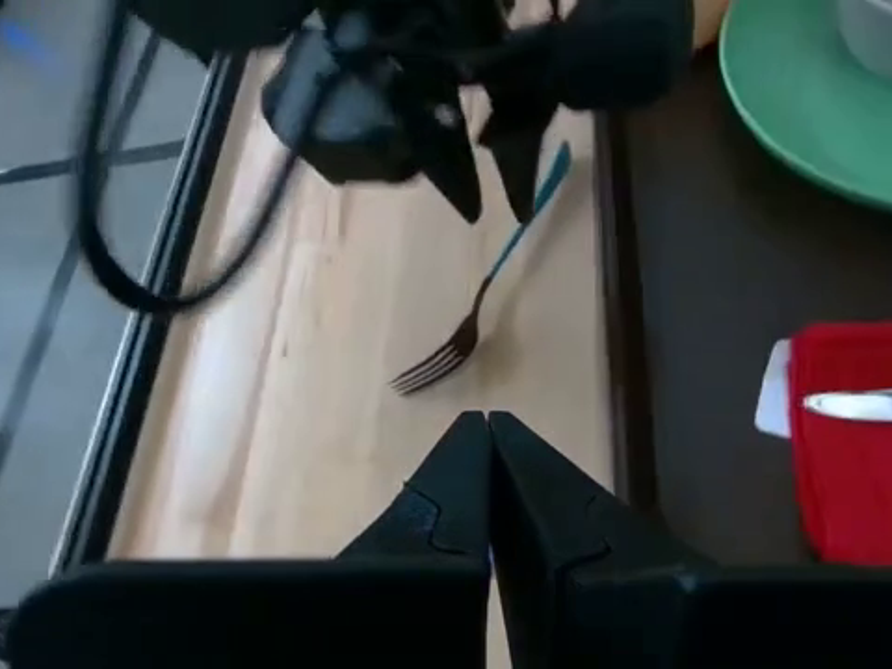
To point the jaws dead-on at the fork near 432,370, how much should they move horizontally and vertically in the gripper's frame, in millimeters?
left: 15 millimeters / down: 93 millimeters
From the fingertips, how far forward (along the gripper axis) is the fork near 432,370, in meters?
0.254 meters
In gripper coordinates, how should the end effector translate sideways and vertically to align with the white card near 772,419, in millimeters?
right: 160 millimeters / down: 88 millimeters
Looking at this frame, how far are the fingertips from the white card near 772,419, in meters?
0.255 meters
